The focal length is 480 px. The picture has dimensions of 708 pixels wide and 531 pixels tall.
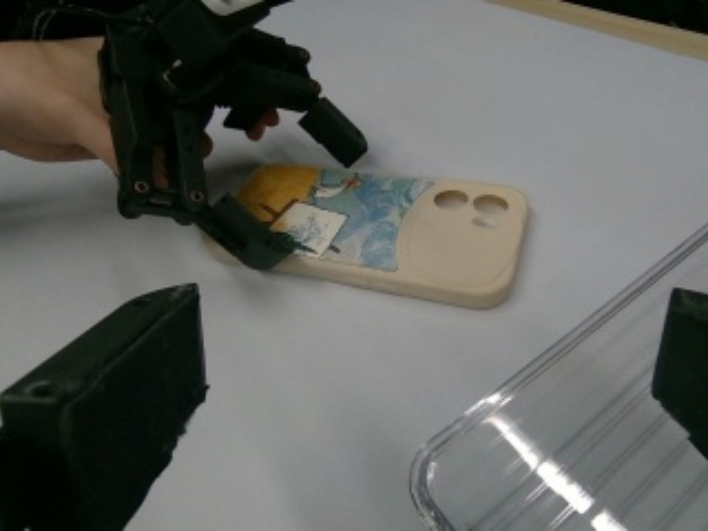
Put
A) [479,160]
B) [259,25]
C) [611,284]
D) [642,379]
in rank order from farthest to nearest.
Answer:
[259,25]
[479,160]
[611,284]
[642,379]

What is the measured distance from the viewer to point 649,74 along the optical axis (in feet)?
1.116

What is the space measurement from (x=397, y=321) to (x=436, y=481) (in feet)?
0.240

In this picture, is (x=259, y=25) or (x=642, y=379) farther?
(x=259, y=25)

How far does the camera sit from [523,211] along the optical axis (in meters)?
0.241

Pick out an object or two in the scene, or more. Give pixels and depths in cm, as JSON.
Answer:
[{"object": "tray", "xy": [620, 408], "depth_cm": 17.3}, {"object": "case", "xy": [399, 235], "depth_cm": 24.2}]

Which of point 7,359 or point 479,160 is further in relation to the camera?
point 479,160

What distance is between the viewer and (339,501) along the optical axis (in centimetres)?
16.9

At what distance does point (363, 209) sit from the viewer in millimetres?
261

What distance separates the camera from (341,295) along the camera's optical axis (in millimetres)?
238

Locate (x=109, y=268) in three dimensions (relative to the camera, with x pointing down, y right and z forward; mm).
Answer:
(2, -139, 282)

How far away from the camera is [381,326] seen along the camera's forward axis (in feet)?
0.720

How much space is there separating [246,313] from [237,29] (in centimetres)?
13.3

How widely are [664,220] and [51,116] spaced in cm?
31.0

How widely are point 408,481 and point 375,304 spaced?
8.4 cm

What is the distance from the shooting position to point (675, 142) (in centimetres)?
28.0

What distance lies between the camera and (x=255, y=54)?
261 mm

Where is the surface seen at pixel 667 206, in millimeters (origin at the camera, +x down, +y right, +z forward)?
(-31, 165, 243)
